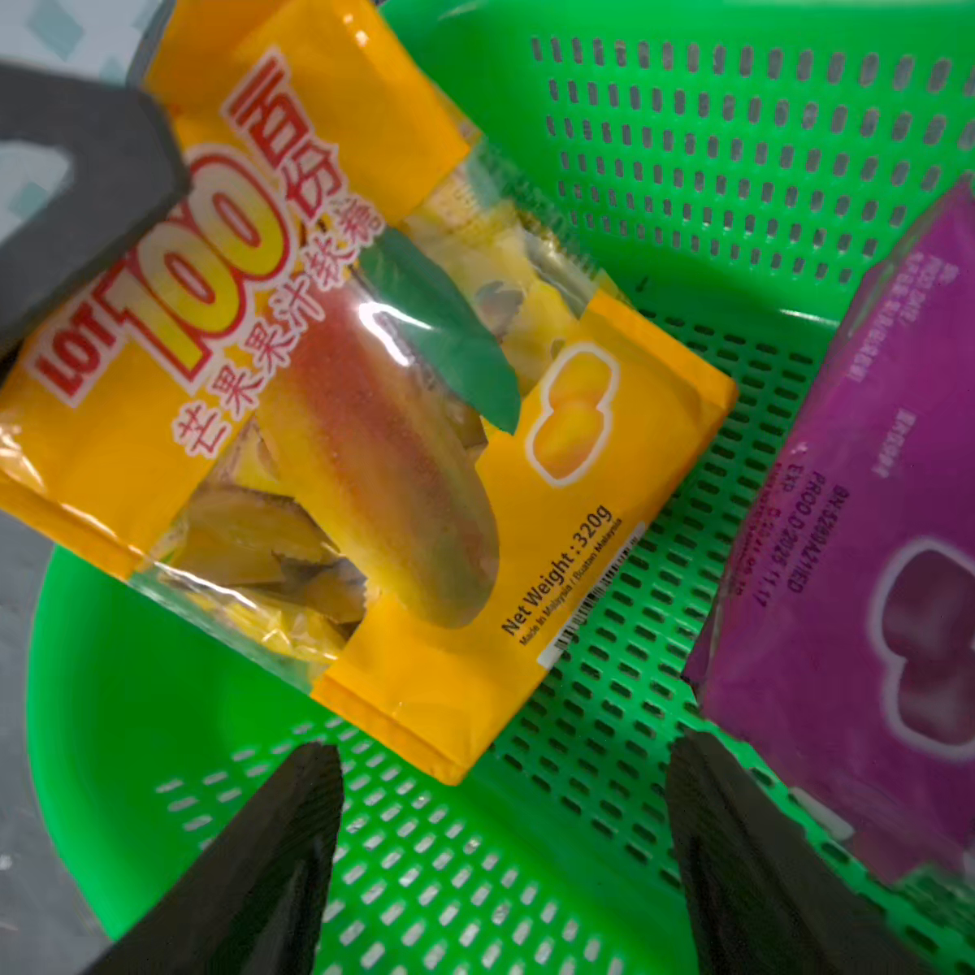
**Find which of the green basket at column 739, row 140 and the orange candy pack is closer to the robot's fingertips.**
the orange candy pack

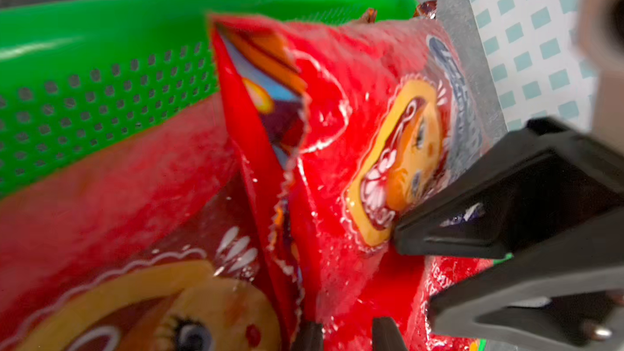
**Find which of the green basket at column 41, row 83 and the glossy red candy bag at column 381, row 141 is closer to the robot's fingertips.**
the glossy red candy bag

